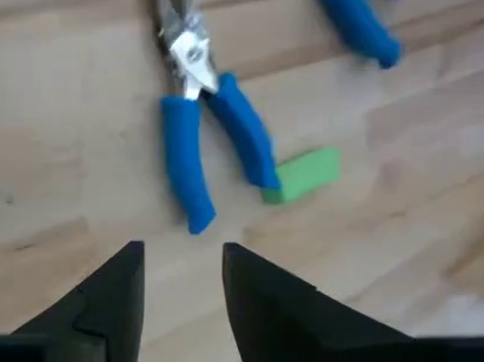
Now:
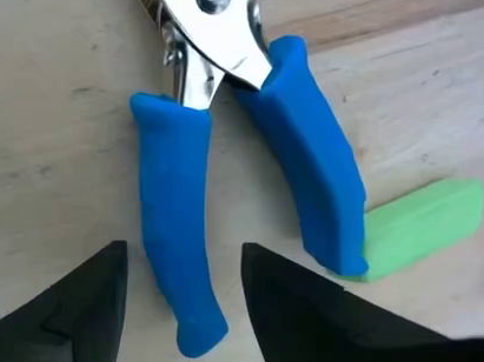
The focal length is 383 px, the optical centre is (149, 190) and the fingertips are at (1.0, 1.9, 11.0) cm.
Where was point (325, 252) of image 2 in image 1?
[256, 176]
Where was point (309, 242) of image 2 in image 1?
[248, 173]
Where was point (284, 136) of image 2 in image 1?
[229, 117]
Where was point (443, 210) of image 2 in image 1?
[318, 164]
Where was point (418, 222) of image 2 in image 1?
[306, 169]
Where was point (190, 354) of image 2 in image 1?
[195, 231]
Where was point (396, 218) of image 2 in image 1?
[293, 166]
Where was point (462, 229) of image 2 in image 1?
[330, 174]
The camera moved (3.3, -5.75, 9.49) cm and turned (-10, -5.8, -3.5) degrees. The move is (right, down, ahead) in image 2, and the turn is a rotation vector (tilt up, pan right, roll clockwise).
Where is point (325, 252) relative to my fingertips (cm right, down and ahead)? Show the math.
In image 1: (256, 176)
Lens distortion: small
Corrected for the turn = (256, 176) rotated by (10, 5.8, 3.5) degrees = (305, 114)
Shift in y = 114 - 252 = -138 px
Pixels from centre = 114 - 190 = -76 px
Depth = (focal length * move down - pixels from centre * move ahead) / shift = (383 * (-5.75) - (-76) * 9.49) / (-138) = (-2202.25 - (-721.24)) / (-138) = -1481.01 / (-138) = 10.7 cm
Right of the camera = (x - centre x) * depth / focal length = (325 - 149) * 10.7 / 383 = 4.9 cm
Down from the camera = (y - centre y) * depth / focal length = (252 - 190) * 10.7 / 383 = 1.7 cm
Offset = (right, down, depth) - fingertips = (4.9, 1.7, 10.7) - (1.0, 1.9, 11.0) = (3.9, -0.2, -0.3) cm
If I closed now, would that point be between the fingertips? maybe
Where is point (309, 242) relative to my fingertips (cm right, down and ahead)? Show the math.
In image 1: (248, 173)
Lens distortion: small
Corrected for the turn = (248, 173) rotated by (10, 5.8, 3.5) degrees = (296, 111)
Shift in y = 111 - 242 = -131 px
Pixels from centre = 111 - 190 = -79 px
Depth = (focal length * move down - pixels from centre * move ahead) / shift = (383 * (-5.75) - (-79) * 9.49) / (-131) = (-2202.25 - (-749.71)) / (-131) = -1452.54 / (-131) = 11.1 cm
Right of the camera = (x - centre x) * depth / focal length = (309 - 149) * 11.1 / 383 = 4.6 cm
Down from the camera = (y - centre y) * depth / focal length = (242 - 190) * 11.1 / 383 = 1.5 cm
Offset = (right, down, depth) - fingertips = (4.6, 1.5, 11.1) - (1.0, 1.9, 11.0) = (3.6, -0.4, 0.1) cm
If I closed now, would that point be between the fingertips? maybe
